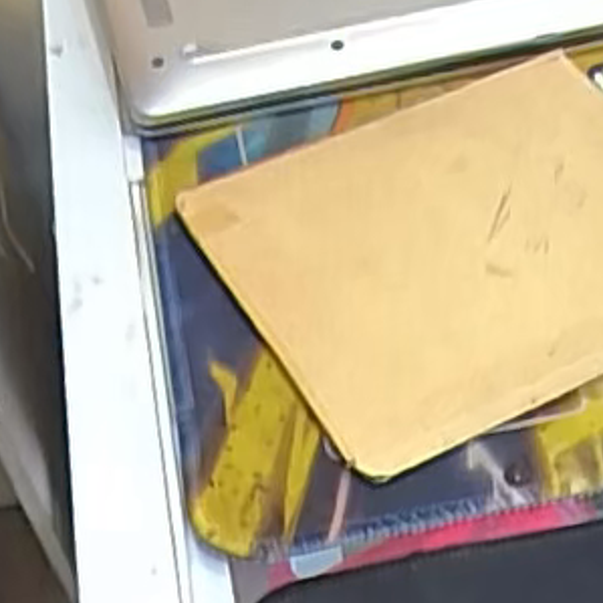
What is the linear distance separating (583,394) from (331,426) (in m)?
0.074

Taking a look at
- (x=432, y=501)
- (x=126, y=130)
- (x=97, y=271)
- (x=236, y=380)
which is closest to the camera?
(x=432, y=501)

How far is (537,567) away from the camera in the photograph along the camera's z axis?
292mm

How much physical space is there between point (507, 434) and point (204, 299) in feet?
0.353

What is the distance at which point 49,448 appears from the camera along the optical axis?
1.214 metres

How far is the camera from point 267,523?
0.307 meters

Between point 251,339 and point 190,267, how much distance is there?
4.2 centimetres

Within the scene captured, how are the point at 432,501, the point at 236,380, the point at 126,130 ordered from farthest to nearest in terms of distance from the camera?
1. the point at 126,130
2. the point at 236,380
3. the point at 432,501

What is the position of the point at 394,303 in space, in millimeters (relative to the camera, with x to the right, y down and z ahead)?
(29, 1, 353)

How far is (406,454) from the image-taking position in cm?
31.5

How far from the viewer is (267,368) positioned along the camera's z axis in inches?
13.51

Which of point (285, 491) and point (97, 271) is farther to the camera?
point (97, 271)

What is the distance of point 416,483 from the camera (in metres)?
0.311

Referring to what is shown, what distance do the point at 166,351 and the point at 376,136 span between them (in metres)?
0.117

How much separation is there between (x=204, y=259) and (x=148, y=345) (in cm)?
4.2

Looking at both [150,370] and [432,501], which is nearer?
[432,501]

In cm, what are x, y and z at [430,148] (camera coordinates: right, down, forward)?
(4.5, -5.3, 40.5)

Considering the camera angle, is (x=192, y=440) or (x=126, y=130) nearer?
(x=192, y=440)

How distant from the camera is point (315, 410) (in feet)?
1.072

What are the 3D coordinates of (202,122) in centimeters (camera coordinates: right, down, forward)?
(-3.5, -6.4, 43.0)

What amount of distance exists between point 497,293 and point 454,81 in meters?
0.111

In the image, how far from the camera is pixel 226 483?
319 mm

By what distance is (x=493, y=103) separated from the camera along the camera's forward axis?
16.63 inches
